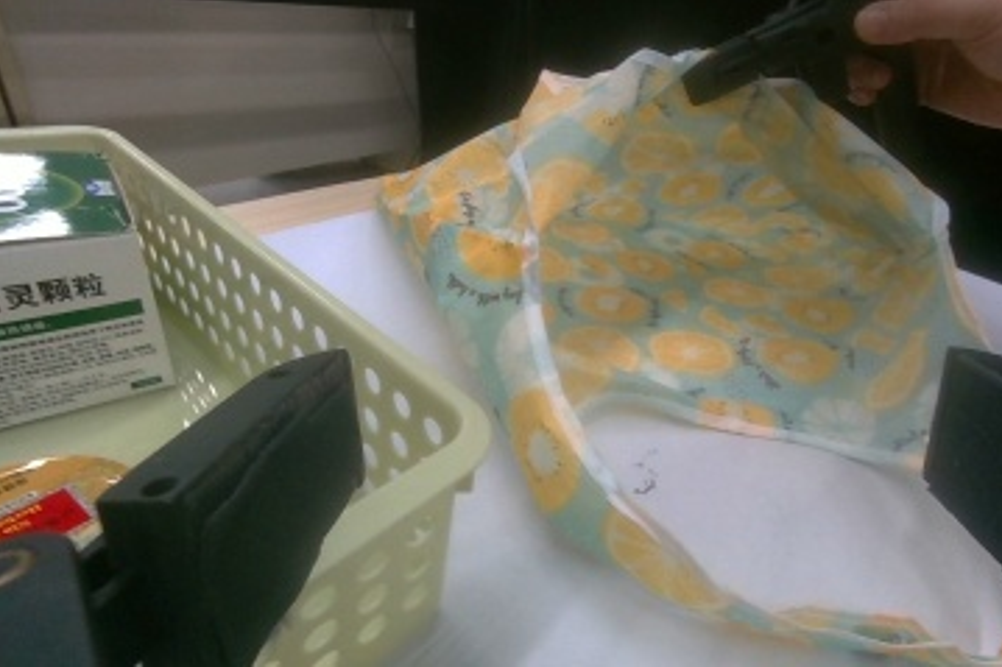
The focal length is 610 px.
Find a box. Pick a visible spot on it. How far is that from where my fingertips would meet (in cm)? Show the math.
Where the fingertips would meet: pixel (638, 366), depth ≈ 11.2 cm
Box: pixel (79, 347), depth ≈ 23.1 cm
Ahead = object depth − fingertip depth = 23.1 − 11.2 = 11.9 cm
Right of the fingertips ≈ -20.4 cm
Down from the fingertips ≈ 0.0 cm
Straight-line distance = √(ahead² + right² + down²) = √(11.9² + (-20.4)² + 0.0²) = 23.6 cm
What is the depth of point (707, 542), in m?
0.243
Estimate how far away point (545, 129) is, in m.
0.312
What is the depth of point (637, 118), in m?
0.344
